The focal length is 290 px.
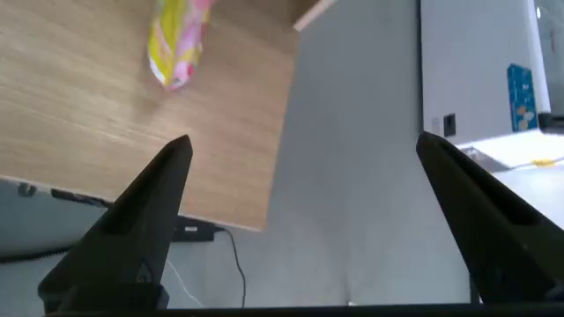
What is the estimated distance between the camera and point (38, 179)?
27.8 cm

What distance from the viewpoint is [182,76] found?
330 millimetres

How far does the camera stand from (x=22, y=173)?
10.69 inches
